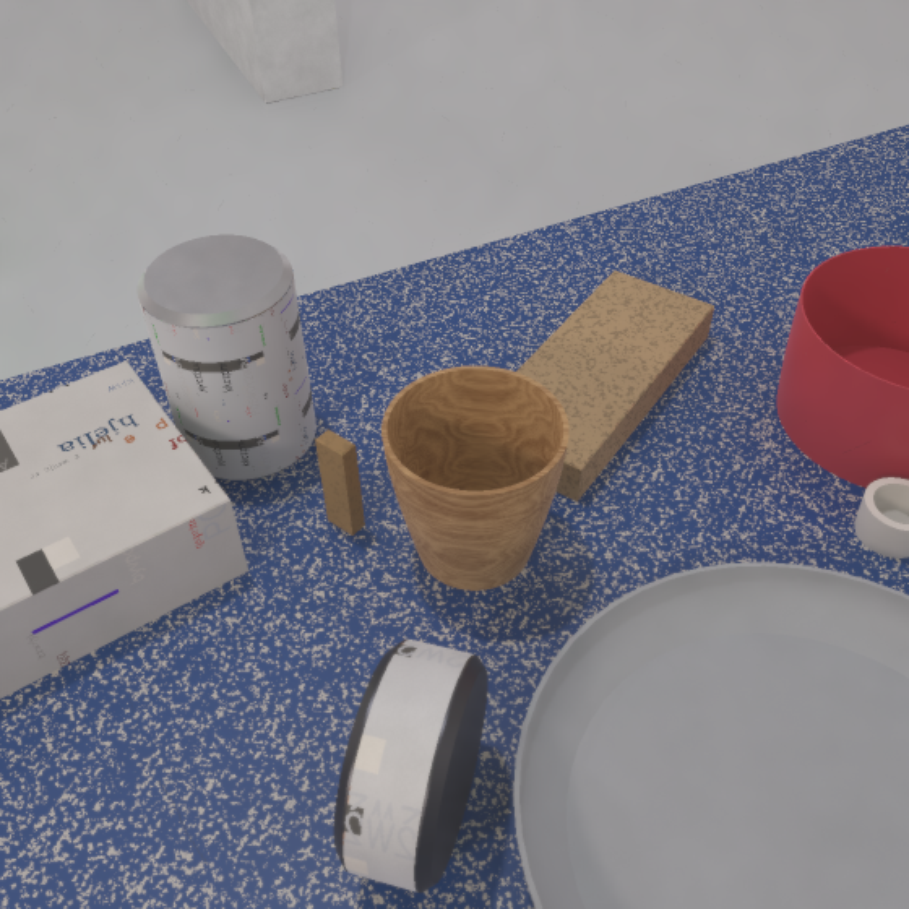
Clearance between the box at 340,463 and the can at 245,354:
4.0 cm
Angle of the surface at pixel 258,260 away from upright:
90°
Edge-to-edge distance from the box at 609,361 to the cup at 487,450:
2.0 cm
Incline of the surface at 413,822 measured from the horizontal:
51°
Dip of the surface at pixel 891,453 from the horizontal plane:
87°
